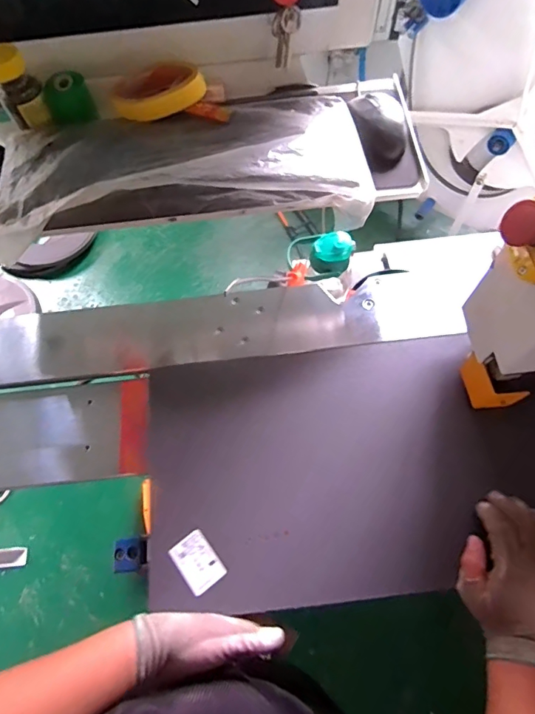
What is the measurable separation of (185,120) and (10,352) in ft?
1.336

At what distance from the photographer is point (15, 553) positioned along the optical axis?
1.372 metres

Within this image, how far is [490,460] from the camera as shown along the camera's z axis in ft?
1.858

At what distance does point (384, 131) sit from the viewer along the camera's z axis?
1.880 feet

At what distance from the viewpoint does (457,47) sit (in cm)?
129.8

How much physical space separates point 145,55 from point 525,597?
0.786m

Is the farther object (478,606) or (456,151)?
(456,151)

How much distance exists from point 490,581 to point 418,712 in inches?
41.95

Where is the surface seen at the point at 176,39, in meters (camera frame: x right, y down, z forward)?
(-0.118, -0.411, 0.573)

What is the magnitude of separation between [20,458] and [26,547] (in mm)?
1009

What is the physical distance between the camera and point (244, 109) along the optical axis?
583 millimetres

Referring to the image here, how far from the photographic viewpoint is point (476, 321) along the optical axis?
0.544 m

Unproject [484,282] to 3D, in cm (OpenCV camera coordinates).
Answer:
(25.3, -8.7, 51.8)

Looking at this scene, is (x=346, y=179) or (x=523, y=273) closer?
(x=523, y=273)

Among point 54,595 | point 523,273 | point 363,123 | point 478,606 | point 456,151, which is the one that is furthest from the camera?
point 456,151

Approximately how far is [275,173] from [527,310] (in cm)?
31.1

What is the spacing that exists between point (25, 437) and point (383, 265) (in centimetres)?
85.2

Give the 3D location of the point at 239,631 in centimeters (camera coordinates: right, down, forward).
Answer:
(-2.9, 28.7, 46.4)

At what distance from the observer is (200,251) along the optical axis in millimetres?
1876

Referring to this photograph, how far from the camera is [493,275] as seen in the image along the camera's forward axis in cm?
49.9

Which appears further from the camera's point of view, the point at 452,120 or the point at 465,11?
the point at 452,120

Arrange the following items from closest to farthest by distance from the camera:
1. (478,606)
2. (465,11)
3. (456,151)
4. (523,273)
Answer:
1. (523,273)
2. (478,606)
3. (465,11)
4. (456,151)

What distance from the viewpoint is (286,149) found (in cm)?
52.9
